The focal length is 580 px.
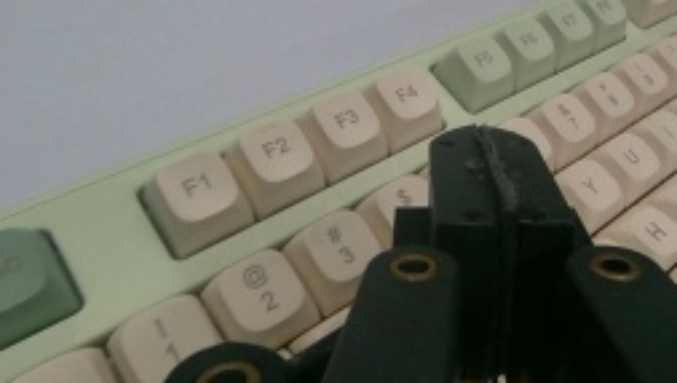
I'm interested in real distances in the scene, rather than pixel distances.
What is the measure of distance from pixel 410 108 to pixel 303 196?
0.115 ft

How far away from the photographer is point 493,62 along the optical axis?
159 mm

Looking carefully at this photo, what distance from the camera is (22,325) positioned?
11.3cm

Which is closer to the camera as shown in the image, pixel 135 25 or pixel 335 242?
pixel 335 242

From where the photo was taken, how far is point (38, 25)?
0.673 feet

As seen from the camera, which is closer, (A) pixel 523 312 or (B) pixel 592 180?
(A) pixel 523 312

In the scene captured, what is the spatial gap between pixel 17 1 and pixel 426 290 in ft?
0.66

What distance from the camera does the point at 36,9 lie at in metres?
0.21

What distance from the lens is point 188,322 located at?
11.2 cm

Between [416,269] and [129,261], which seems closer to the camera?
[416,269]

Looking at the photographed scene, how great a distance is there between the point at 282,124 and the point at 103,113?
0.08m

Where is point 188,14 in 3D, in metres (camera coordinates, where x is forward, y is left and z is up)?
(0.216, 0.053, 0.064)

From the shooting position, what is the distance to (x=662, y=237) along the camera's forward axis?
137 mm

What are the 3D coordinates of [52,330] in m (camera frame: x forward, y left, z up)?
(0.116, 0.052, -0.026)

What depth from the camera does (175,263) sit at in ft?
0.41

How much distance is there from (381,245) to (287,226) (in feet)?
0.07

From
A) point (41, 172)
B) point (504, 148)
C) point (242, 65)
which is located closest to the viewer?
point (504, 148)

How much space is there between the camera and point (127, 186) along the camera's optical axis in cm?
13.4

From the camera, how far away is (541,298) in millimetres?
78

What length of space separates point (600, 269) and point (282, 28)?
0.17 meters

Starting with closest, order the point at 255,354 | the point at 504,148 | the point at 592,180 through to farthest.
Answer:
the point at 255,354
the point at 504,148
the point at 592,180

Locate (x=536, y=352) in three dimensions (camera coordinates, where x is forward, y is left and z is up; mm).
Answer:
(80, -28, -23)

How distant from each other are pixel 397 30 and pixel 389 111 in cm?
9.0
